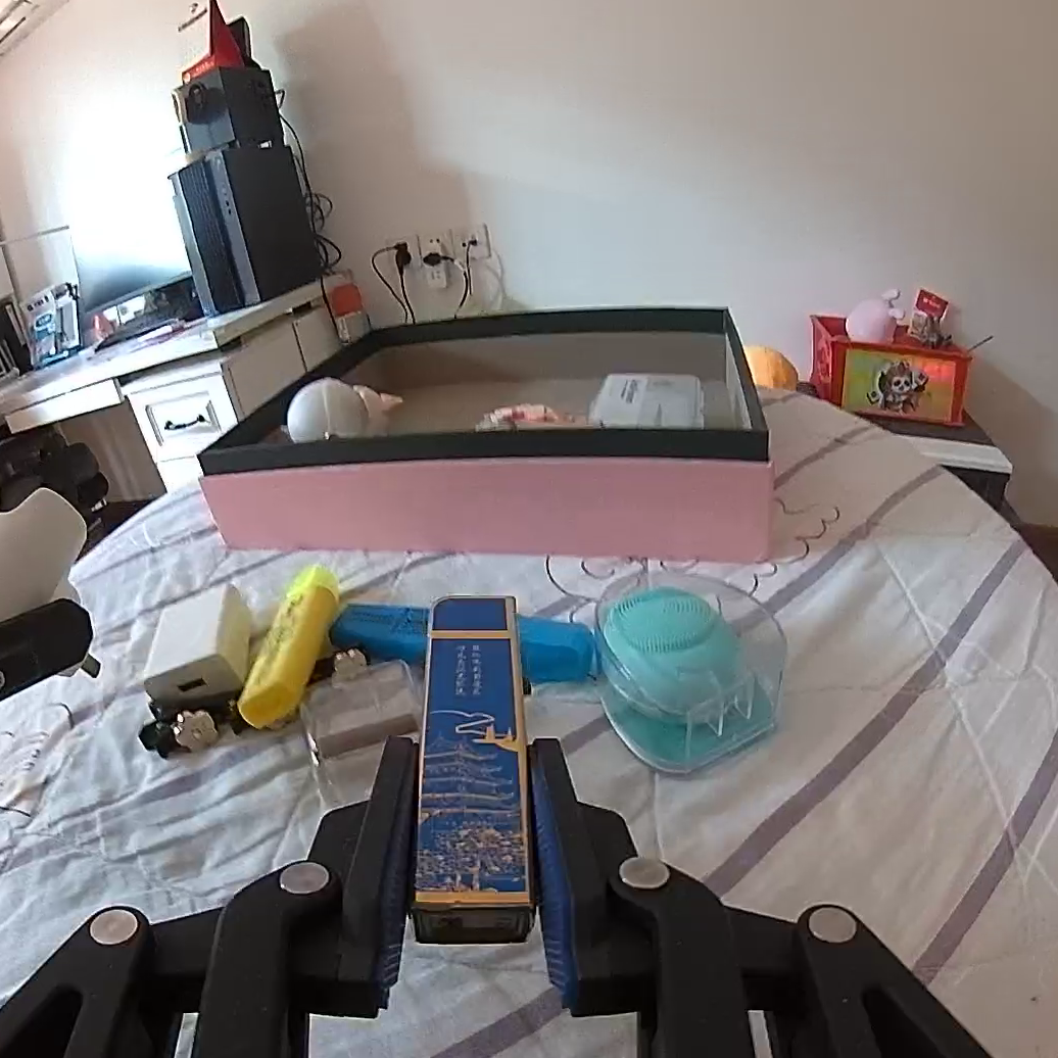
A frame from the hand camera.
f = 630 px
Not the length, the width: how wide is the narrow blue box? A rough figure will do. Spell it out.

eighteen millimetres

